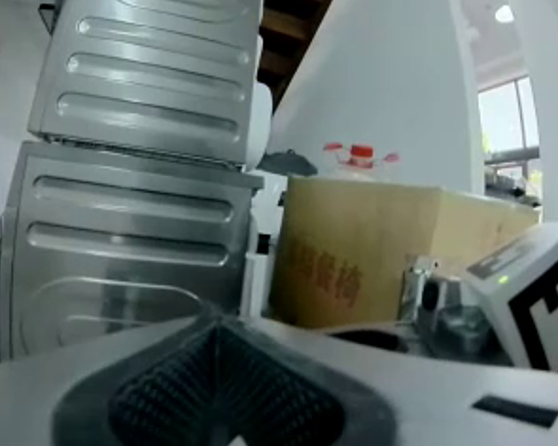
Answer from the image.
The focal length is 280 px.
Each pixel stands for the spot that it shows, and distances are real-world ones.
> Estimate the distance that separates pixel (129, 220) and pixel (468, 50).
1332mm.
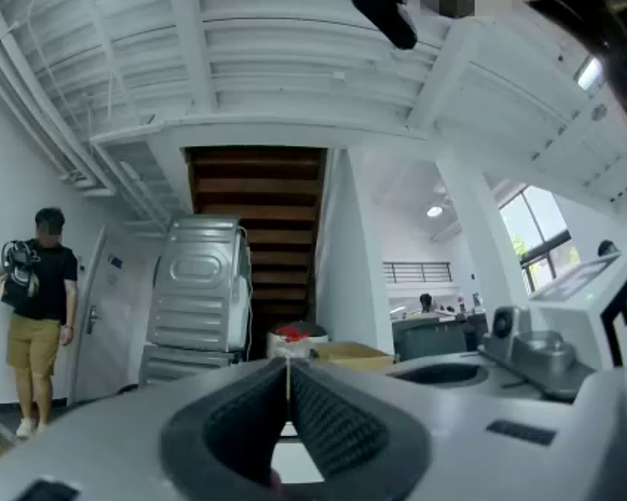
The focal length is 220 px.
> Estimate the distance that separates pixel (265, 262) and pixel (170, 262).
1267mm.
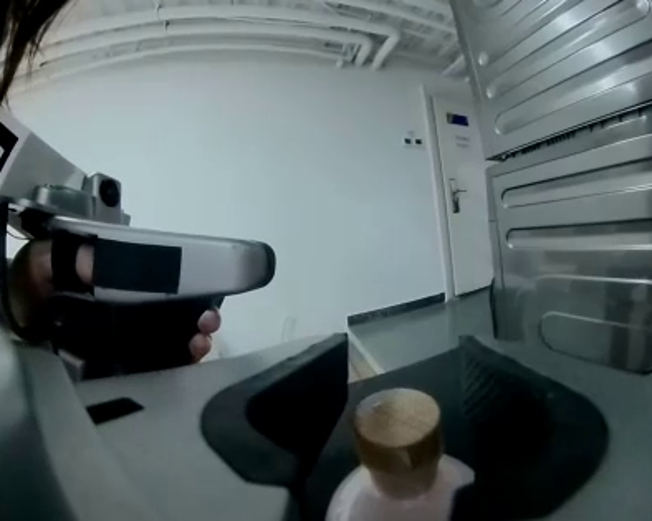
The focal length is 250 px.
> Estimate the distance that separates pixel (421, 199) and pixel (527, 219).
1631mm.
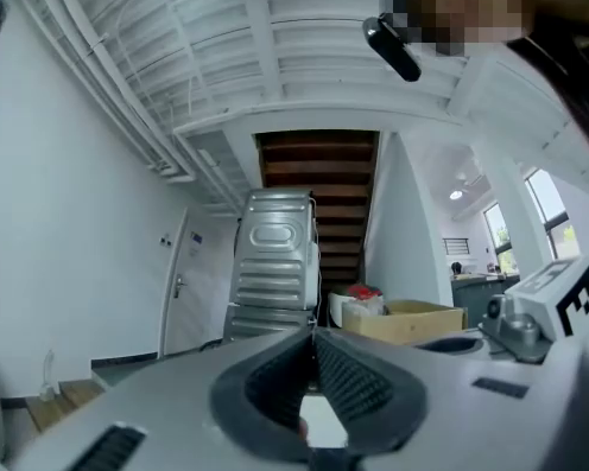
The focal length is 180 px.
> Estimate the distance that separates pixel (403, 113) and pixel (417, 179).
624mm.
